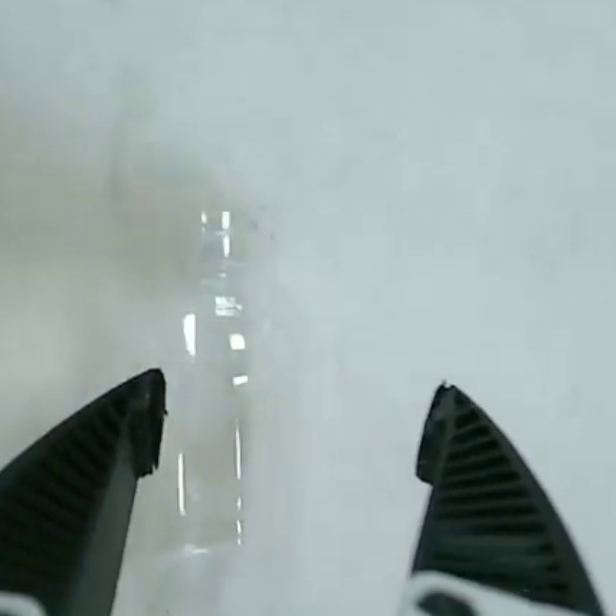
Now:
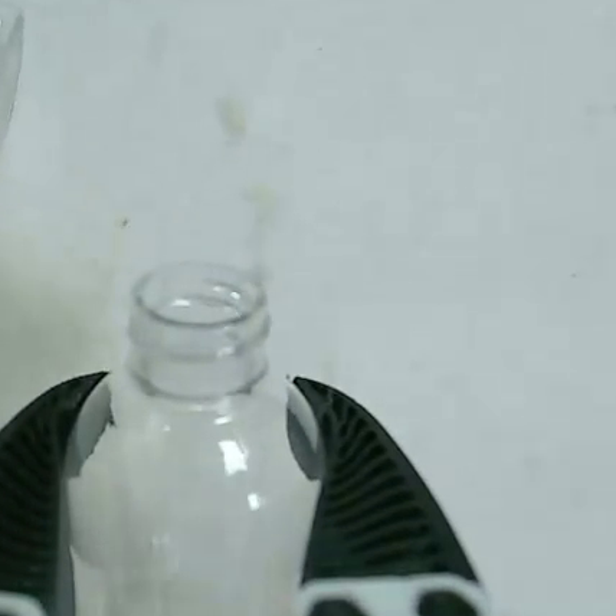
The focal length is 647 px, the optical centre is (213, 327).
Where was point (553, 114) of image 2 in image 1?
[590, 10]
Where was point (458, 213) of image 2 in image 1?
[409, 131]
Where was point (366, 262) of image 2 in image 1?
[267, 175]
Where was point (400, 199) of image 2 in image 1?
[332, 98]
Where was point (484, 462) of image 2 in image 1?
[360, 430]
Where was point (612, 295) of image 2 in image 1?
[588, 273]
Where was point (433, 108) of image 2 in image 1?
out of view
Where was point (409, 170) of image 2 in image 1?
[354, 59]
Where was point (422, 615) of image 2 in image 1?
on the gripper
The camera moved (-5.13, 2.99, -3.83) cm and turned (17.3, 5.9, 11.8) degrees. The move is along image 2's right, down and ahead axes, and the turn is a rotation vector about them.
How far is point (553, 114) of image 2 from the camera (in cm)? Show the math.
Match in image 1: (590, 10)
Lens distortion: small
With the camera's turn undone = (590, 10) rotated by (-17.3, -5.9, -11.8) degrees = (430, 182)
Parallax in x = 430 − 553 = -123 px
Pixels from centre = 430 − 213 = 217 px
Depth = (focal length × move right − pixels from centre × move ahead) / parallax = (647 × (-5.13) − 217 × (-3.83)) / (-123) = (-3319.11 − (-831.11)) / (-123) = -2488 / (-123) = 20.2 cm
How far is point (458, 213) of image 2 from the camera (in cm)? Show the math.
Match in image 1: (409, 131)
Lens distortion: small
With the camera's turn undone = (409, 131) rotated by (-17.3, -5.9, -11.8) degrees = (309, 307)
Parallax in x = 309 − 458 = -149 px
Pixels from centre = 309 − 213 = 96 px
Depth = (focal length × move right − pixels from centre × move ahead) / parallax = (647 × (-5.13) − 96 × (-3.83)) / (-149) = (-3319.11 − (-367.68)) / (-149) = -2951.43 / (-149) = 19.8 cm
